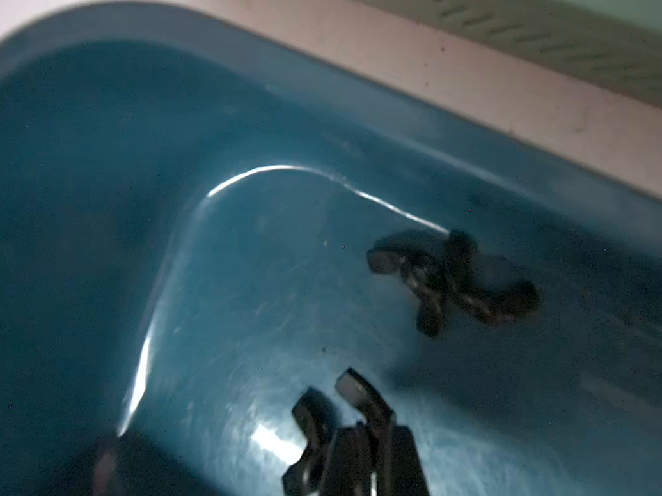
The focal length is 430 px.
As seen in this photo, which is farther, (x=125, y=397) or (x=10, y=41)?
(x=125, y=397)

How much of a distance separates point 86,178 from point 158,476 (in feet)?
0.307

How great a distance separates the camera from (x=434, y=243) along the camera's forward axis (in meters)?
0.114

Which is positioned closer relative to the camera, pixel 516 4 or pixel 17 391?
pixel 516 4

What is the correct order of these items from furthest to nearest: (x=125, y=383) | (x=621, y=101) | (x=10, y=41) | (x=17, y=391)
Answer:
(x=125, y=383), (x=17, y=391), (x=621, y=101), (x=10, y=41)

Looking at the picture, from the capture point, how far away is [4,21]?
0.161 metres

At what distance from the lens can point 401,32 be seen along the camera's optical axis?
4.50 inches

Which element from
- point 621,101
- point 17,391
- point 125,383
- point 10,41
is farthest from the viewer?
point 125,383

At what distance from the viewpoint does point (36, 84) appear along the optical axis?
0.080 m

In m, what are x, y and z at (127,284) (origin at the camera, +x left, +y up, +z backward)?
(0.059, -0.009, -0.137)

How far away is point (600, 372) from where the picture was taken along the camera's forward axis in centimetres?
10.3

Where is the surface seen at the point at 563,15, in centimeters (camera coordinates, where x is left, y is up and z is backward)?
(-4.6, 4.3, -7.6)

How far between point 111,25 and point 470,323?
0.098m

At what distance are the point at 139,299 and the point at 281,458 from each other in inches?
2.45

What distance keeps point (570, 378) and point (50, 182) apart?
5.12 inches

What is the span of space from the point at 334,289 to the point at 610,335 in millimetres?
73

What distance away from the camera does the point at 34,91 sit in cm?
8.2

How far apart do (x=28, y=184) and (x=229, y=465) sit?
0.092 metres

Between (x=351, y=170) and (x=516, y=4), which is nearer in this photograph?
(x=516, y=4)

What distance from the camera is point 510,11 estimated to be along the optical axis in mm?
84

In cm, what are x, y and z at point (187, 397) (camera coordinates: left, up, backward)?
(4.3, -4.3, -14.5)

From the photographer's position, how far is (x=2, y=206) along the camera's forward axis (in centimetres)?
9.7

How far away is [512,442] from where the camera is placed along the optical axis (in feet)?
0.370
